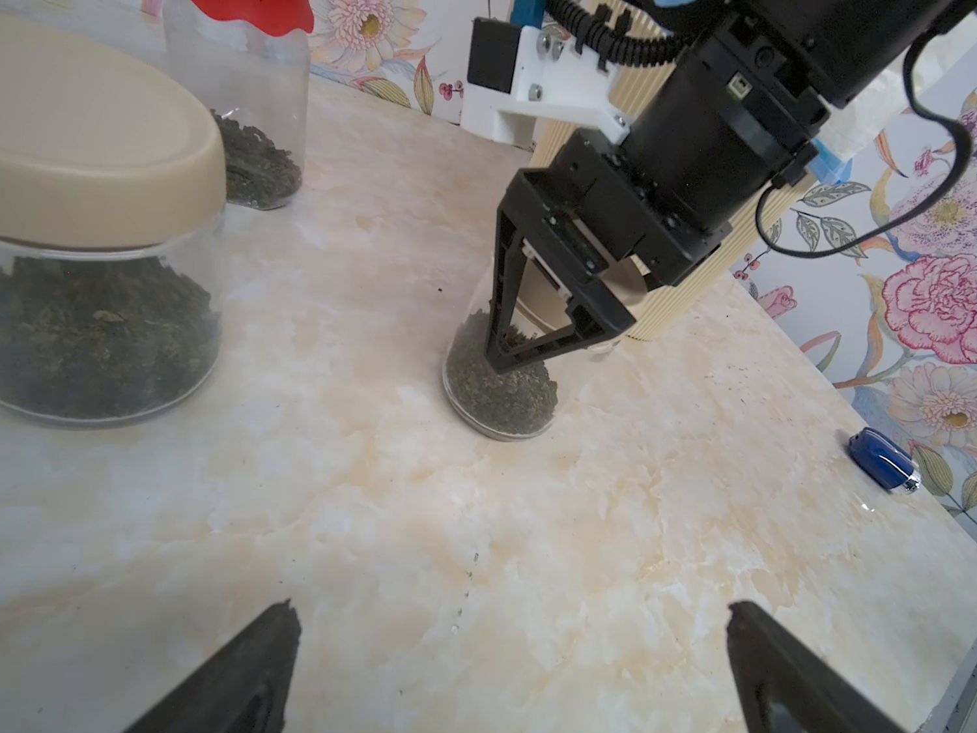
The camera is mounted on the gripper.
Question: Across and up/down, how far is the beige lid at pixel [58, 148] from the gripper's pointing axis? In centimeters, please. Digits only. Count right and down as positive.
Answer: [-12.1, -8.7]

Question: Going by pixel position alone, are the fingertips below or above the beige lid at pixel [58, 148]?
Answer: below

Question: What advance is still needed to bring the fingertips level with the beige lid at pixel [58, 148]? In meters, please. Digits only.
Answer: 0.067

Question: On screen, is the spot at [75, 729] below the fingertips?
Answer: yes

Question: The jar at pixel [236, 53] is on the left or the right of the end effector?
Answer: left

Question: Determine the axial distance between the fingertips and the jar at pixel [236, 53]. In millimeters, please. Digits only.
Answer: 223

